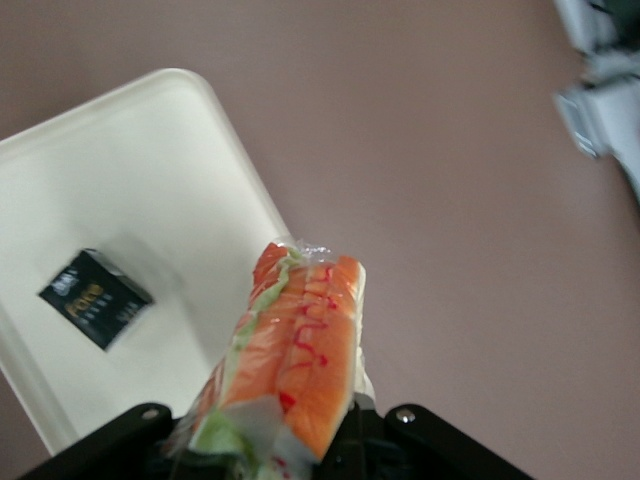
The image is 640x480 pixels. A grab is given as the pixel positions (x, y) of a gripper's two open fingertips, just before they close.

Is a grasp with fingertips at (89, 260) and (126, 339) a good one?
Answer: No

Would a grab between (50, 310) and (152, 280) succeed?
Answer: Yes

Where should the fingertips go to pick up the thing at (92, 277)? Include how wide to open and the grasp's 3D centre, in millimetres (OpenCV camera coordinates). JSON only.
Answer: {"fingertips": [[73, 328], [133, 266]], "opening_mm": 74, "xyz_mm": [-199, 51, 345]}

